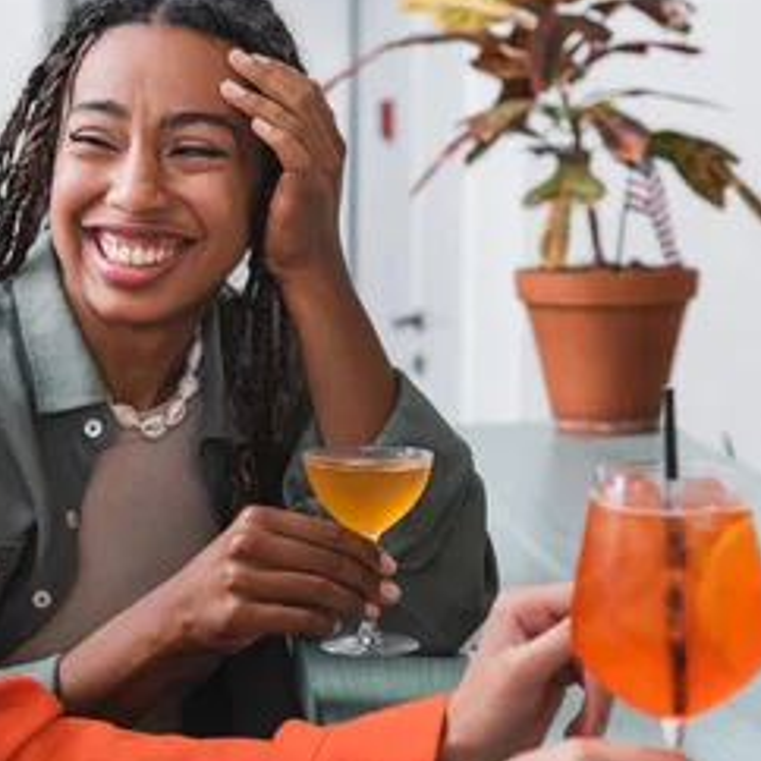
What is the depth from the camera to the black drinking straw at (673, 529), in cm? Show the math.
Edge pixels: (669, 385), (679, 705)
Actual span across the line of sight ~ 15.6 cm
Span in pixels = sqrt((679 - 669)**2 + (705 - 385)**2) = 320 px
Focal length ~ 1970 px
Distance = focal length * actual span / span in pixels = 1970 * 15.6 / 320 = 96.0 cm
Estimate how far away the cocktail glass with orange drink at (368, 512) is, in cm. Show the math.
Edge pixels: (368, 449), (368, 656)
Actual span across the line of sight ~ 16.4 cm
Span in pixels = 656 - 449 = 207 px
Distance = focal length * actual span / span in pixels = 1970 * 16.4 / 207 = 156.1 cm
